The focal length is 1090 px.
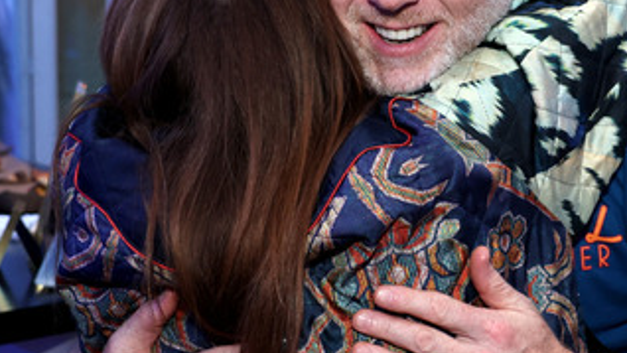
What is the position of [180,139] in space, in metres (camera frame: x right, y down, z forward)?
(-0.13, -0.04, 1.09)

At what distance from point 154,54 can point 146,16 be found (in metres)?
0.05

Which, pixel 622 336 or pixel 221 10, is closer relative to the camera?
pixel 221 10

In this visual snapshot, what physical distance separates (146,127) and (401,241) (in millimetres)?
290

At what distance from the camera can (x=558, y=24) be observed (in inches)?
49.0

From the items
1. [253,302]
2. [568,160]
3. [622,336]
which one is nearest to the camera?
[253,302]

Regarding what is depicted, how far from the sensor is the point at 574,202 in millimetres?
1226

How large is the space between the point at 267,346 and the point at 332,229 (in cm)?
13

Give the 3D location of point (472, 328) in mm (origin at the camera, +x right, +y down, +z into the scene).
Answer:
(161, 154, 1095)

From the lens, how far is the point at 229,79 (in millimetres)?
1075

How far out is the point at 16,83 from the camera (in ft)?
23.6

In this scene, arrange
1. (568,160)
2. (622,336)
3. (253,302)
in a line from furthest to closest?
(622,336) > (568,160) > (253,302)

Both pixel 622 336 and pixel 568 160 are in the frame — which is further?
pixel 622 336

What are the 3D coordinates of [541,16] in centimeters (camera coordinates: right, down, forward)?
(27, -19, 127)

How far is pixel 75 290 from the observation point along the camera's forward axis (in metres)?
1.20

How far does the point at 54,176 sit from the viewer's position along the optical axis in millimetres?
1236

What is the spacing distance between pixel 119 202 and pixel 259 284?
17 cm

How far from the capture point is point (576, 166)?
1.23 m

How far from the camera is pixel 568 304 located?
3.89 feet

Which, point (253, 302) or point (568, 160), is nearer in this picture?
point (253, 302)

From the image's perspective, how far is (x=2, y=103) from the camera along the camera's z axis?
7.34 metres

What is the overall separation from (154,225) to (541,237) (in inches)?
15.7

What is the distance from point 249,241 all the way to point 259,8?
0.84ft
